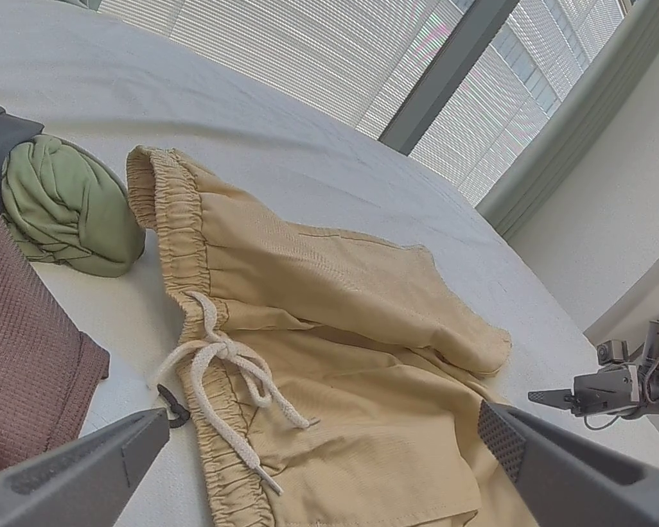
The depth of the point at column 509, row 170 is 1717 millimetres.
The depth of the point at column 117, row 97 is 379 millimetres.
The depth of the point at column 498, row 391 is 393 millimetres.
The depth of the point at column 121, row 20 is 736 millimetres.
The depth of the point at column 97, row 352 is 155 millimetres.
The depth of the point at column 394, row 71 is 1302 millimetres.
